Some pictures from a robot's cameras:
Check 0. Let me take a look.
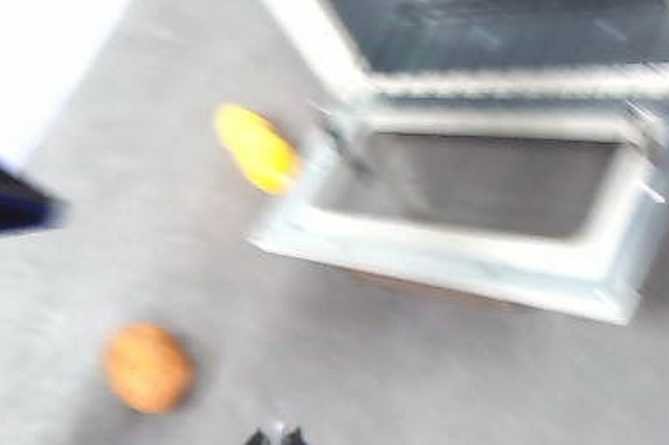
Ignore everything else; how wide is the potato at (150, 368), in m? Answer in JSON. {"value_m": 0.077}
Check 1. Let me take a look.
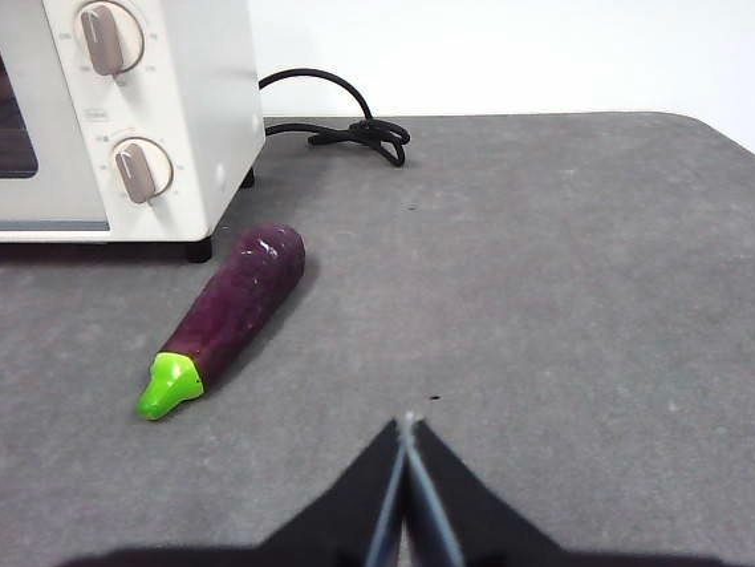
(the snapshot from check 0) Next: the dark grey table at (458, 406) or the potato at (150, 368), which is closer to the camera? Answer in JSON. {"value": "dark grey table"}
